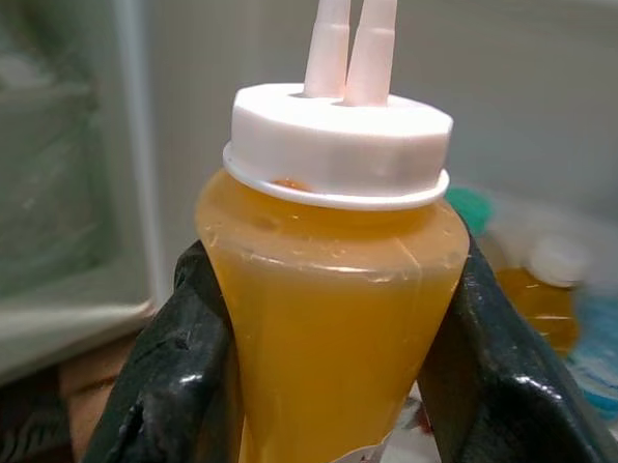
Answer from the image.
Input: How far off is the spot at pixel (346, 397) from the spot at pixel (222, 278)?
A. 2 inches B. 1 inch
Output: B. 1 inch
Input: Depth of the white twin-nozzle cap near (340, 137) from the viewer?
A. 2 inches B. 8 inches C. 4 inches
Output: A. 2 inches
Input: Depth of the spot at pixel (386, 396) from the viewer? Report lengths in inches. Roughly is fine.
Output: 3 inches
Input: Can you tell how far the spot at pixel (346, 397) is from the camera?
A. 5 inches B. 3 inches
Output: B. 3 inches
Input: Give me the direct distance from the spot at pixel (387, 87) to the spot at pixel (350, 379).
A. 2 inches B. 8 inches C. 4 inches D. 1 inch
Output: A. 2 inches
Input: distance the spot at pixel (386, 396) and the spot at pixel (234, 424)
Report lengths in inches. Roughly is fine.
Output: 1 inch
